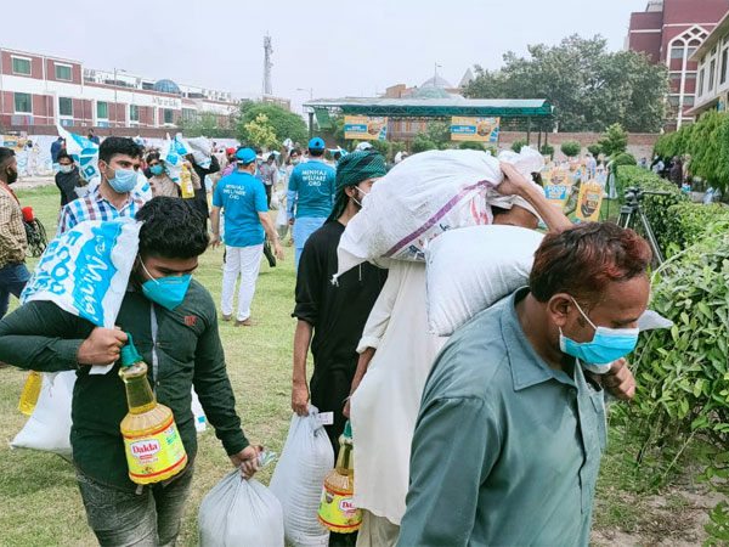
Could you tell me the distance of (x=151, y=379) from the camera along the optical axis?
237 centimetres

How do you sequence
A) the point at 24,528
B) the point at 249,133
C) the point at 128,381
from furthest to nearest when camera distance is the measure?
the point at 249,133 → the point at 24,528 → the point at 128,381

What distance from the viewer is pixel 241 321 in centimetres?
766

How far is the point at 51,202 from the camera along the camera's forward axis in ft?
68.9

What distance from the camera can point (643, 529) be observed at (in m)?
3.81

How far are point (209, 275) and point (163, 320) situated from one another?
27.6ft

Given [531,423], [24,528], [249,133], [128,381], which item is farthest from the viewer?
[249,133]

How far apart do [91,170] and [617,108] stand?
6223 centimetres

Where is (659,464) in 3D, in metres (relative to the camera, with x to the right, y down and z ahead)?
(1.07, 0.70, 2.66)

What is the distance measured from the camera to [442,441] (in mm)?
1380

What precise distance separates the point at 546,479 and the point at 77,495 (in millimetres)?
3291

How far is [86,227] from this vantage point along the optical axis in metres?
2.29

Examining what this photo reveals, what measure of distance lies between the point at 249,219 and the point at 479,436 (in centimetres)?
642

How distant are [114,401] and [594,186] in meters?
13.0

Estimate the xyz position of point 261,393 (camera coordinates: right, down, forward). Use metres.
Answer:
(-0.81, 0.95, 5.63)

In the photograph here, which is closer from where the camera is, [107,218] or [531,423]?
[531,423]

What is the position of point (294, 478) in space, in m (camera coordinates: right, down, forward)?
(-0.32, 0.93, 3.23)

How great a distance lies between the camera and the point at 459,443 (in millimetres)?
1359

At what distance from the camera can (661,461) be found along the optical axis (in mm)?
2888

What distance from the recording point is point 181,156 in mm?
9898

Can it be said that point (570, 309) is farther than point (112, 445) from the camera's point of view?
No

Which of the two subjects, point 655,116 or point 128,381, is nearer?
point 128,381

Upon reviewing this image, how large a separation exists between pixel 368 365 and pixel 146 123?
81120mm
